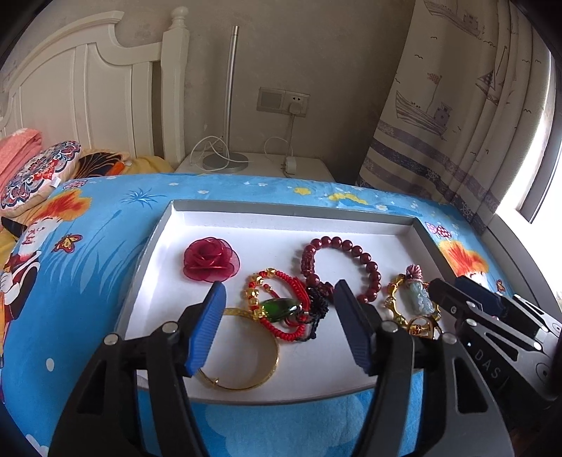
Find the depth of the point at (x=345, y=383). approx. 11.8 centimetres
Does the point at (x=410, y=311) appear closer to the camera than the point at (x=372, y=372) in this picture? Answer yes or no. no
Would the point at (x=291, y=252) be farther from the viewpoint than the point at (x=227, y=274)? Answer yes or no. yes
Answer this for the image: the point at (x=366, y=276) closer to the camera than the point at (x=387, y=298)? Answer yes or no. no
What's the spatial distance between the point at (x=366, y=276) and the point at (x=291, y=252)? approx. 7.6 centimetres
